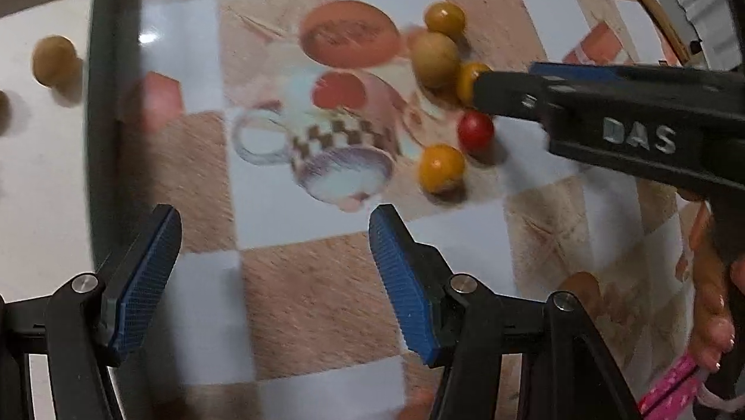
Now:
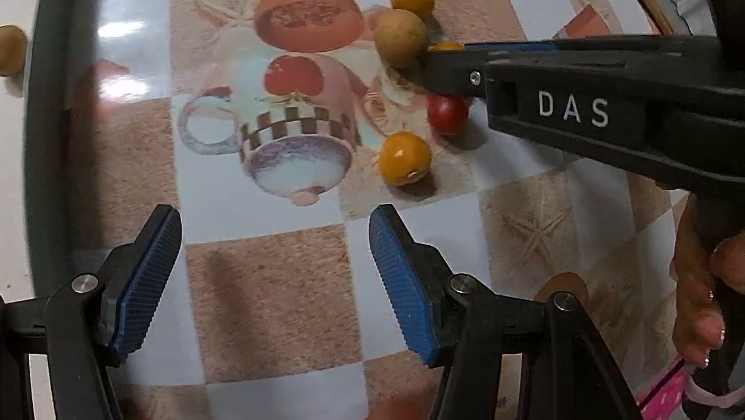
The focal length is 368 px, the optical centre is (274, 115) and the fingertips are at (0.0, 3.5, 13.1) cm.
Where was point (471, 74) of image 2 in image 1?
[523, 97]
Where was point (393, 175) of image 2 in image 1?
[431, 183]
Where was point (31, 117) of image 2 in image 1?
[91, 129]
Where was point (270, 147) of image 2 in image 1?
[318, 157]
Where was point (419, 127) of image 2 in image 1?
[453, 139]
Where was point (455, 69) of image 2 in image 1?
[506, 91]
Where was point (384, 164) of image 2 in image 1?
[423, 173]
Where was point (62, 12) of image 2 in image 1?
[108, 24]
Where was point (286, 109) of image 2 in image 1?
[332, 122]
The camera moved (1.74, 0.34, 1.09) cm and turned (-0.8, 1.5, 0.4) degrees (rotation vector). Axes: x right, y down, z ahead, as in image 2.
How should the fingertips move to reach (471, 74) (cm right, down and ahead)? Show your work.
Match in image 1: (523, 97)
Lens distortion: too large to triangulate
Depth: about 12.1 cm
Right of the camera: about 7.2 cm
Down from the camera: about -1.5 cm
Offset = (right, down, depth) - fingertips = (7.2, -1.5, 12.1) - (0.0, 3.5, 13.1) = (7.2, -5.0, -1.0) cm
Between the fingers? no
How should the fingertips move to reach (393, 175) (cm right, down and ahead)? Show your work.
Match in image 1: (431, 183)
Lens distortion: too large to triangulate
Depth: about 13.8 cm
Right of the camera = (x - centre x) * depth / focal length = (393 - 274) * 13.8 / 368 = 4.5 cm
Down from the camera = (y - centre y) * depth / focal length = (175 - 115) * 13.8 / 368 = 2.2 cm
Offset = (right, down, depth) - fingertips = (4.5, 2.2, 13.8) - (0.0, 3.5, 13.1) = (4.5, -1.3, 0.7) cm
Between the fingers? maybe
